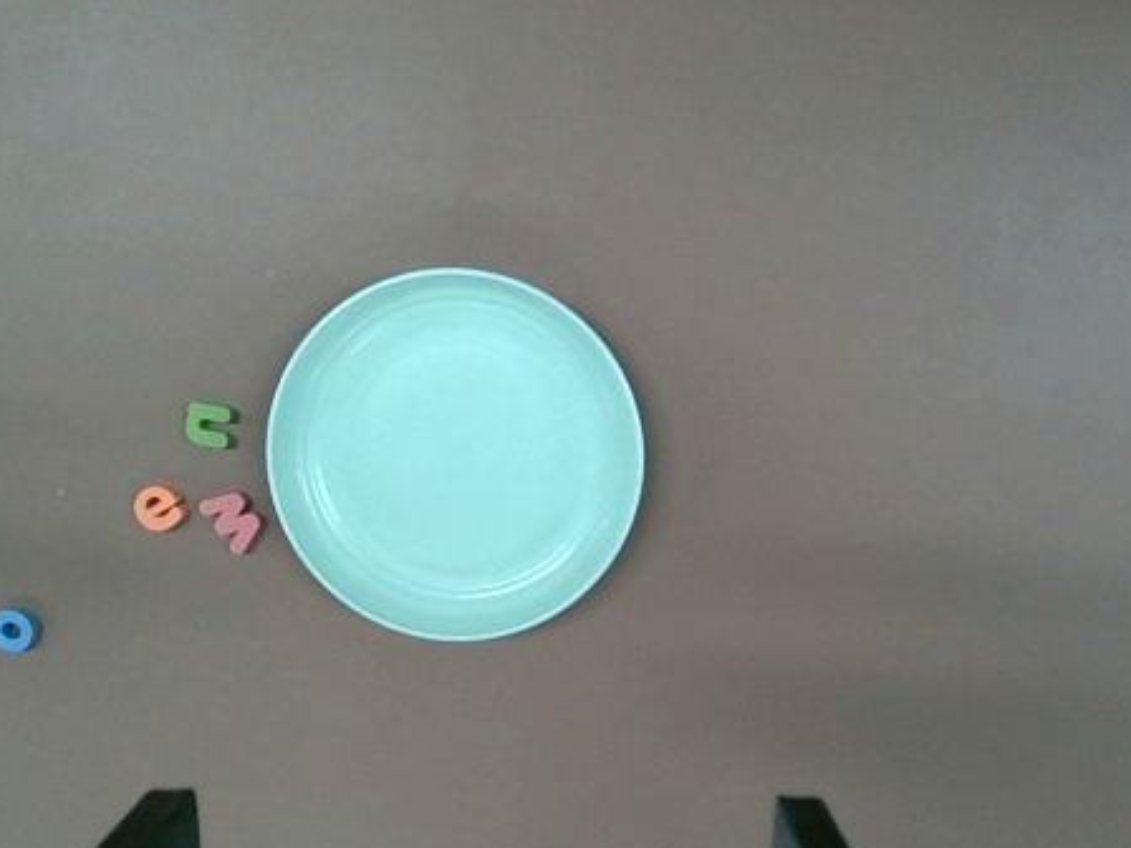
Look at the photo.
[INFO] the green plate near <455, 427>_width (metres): 0.197
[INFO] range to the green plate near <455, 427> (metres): 0.530
